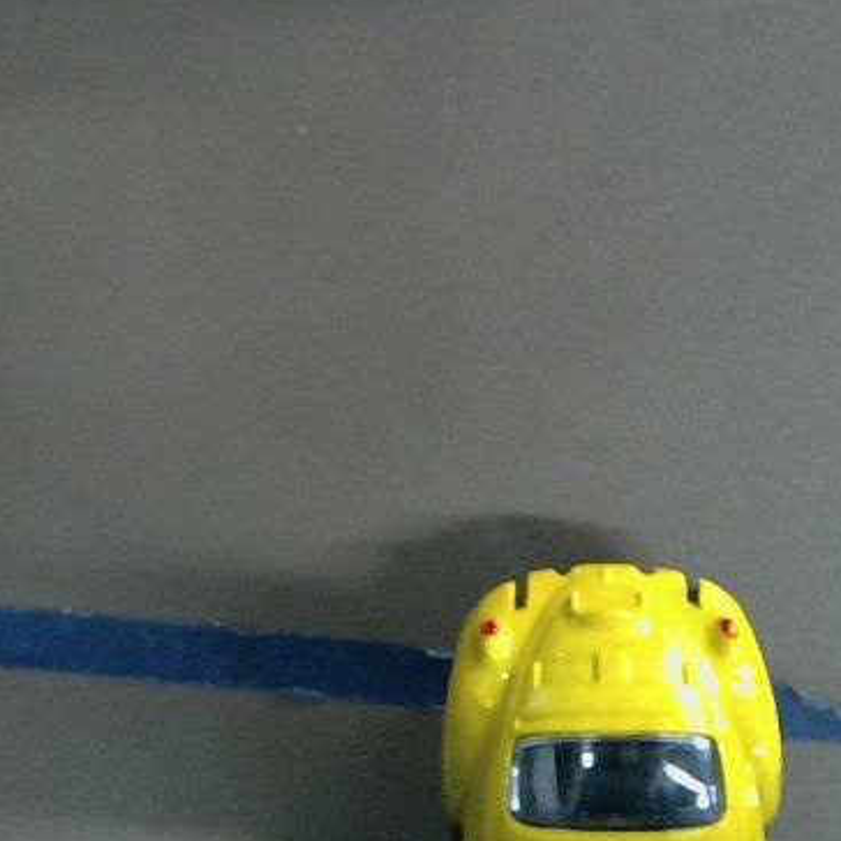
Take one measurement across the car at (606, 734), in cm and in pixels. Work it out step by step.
Real size ≈ 4.4 cm
Endpoints: (444, 734), (779, 734)
Size in pixels = 779 - 444 = 335 px
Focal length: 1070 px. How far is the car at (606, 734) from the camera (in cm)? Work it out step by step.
Distance from the camera = focal length * real size / size in pixels = 1070 * 4.4 / 335 = 14.1 cm
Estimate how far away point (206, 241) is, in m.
0.18
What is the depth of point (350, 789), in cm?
17.7
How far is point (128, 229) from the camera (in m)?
0.18
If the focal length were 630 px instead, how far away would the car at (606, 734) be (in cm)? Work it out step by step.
Distance from the camera = focal length * real size / size in pixels = 630 * 4.4 / 335 = 8.3 cm
